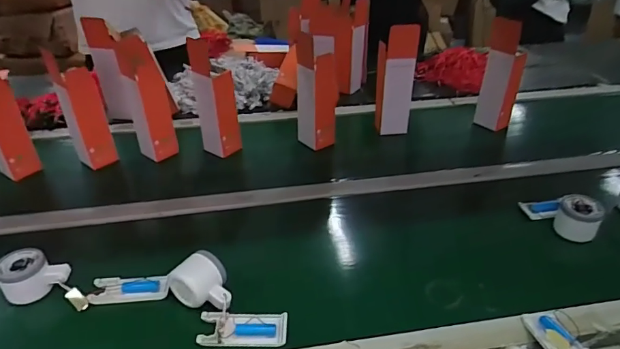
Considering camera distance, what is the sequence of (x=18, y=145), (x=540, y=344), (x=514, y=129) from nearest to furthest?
(x=540, y=344) < (x=18, y=145) < (x=514, y=129)

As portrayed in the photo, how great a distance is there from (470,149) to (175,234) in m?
0.741

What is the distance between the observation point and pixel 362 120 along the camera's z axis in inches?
48.07

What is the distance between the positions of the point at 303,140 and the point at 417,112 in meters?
0.407

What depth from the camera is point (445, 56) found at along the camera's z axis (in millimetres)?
1243

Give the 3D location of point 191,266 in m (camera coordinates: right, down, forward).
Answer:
(-0.155, 0.120, 0.567)

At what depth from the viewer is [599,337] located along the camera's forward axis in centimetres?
51.3

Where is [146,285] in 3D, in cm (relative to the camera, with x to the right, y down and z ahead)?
(-22.0, 15.0, 58.6)

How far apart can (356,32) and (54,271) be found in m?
0.862

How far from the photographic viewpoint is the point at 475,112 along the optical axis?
1.016 metres

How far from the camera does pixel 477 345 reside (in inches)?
19.68

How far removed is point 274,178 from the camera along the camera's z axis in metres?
1.133

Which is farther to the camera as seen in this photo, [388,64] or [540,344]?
[388,64]

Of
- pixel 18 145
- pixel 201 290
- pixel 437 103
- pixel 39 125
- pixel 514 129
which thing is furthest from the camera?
pixel 514 129

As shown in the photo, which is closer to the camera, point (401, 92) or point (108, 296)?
point (108, 296)

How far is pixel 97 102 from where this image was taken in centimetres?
83.8

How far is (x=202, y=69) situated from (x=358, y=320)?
1206mm

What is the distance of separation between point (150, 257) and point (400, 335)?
0.735 meters

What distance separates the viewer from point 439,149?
112.1 cm

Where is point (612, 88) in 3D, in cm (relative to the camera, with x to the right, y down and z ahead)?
(80.1, -22.7, 115.3)

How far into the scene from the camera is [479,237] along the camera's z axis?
1.128 meters

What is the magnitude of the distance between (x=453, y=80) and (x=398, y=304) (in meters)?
0.793
